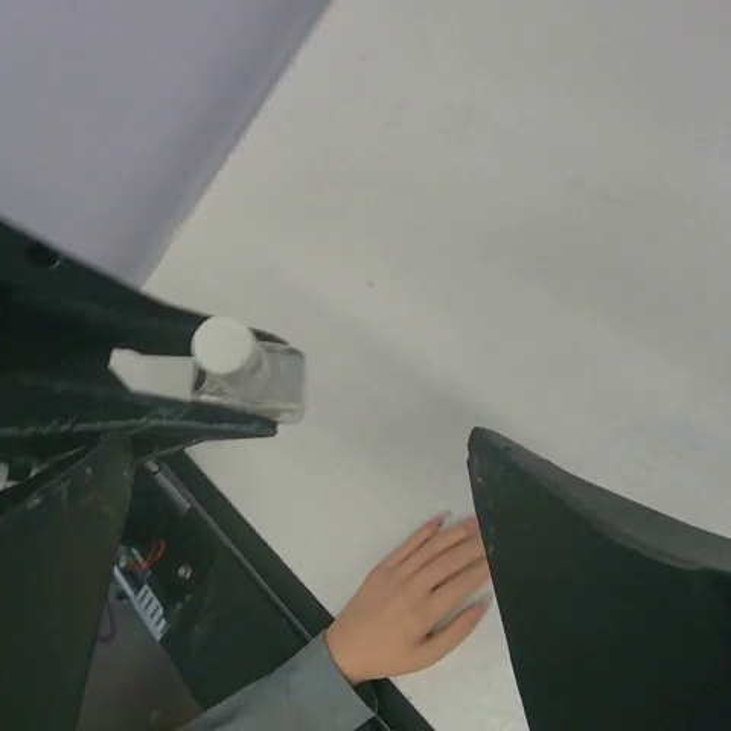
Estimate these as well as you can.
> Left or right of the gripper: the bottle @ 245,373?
Left.
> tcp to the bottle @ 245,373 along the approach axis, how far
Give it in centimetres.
2.5 cm.
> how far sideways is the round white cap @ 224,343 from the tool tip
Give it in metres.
0.021 m to the left.
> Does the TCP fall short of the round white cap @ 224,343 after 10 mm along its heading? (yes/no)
Yes.
